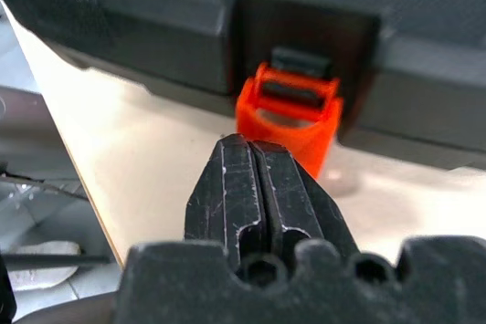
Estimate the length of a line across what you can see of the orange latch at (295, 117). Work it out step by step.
Real span ≈ 2.7 cm
Opposite edges: (238, 95), (335, 133)
Span in pixels = √((335 − 238)² + (133 − 95)²) = 104 px
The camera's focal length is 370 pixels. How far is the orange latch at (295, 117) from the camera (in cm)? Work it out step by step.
Distance = focal length × real span ÷ span in pixels = 370 × 2.7 ÷ 104 = 9.6 cm
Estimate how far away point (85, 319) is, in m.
0.27
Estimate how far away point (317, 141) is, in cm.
9.6
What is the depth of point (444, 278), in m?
0.05
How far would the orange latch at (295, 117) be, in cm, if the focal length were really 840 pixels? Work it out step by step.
Distance = focal length × real span ÷ span in pixels = 840 × 2.7 ÷ 104 = 21.8 cm
